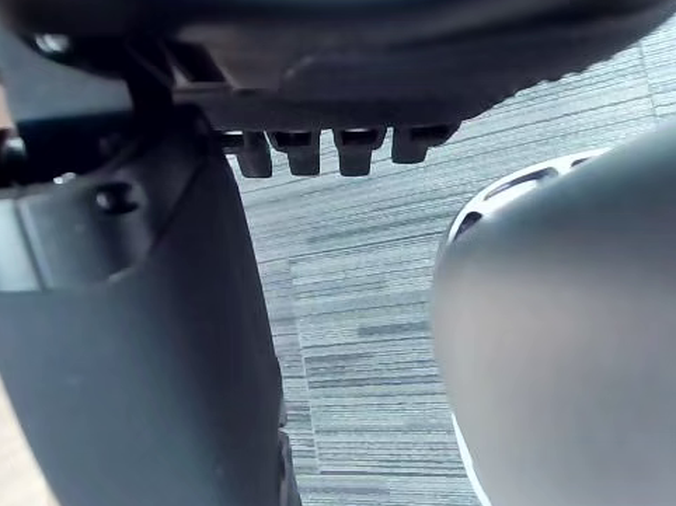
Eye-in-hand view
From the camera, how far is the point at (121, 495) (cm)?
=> Approx. 6.2 cm
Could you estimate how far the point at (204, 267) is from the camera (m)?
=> Approx. 0.062 m
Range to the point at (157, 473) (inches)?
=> Approx. 2.5 in
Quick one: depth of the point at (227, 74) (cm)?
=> Approx. 5.7 cm
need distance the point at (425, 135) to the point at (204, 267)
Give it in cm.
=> Approx. 5.9 cm
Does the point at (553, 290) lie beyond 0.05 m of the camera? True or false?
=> True
